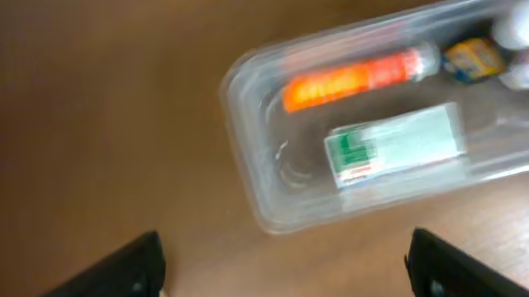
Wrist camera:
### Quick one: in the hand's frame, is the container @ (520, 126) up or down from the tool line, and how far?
You'd move 51 mm down.

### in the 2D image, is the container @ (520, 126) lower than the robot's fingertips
No.

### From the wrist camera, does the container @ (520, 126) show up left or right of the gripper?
I'm going with right.

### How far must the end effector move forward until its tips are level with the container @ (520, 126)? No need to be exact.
Approximately 216 mm.

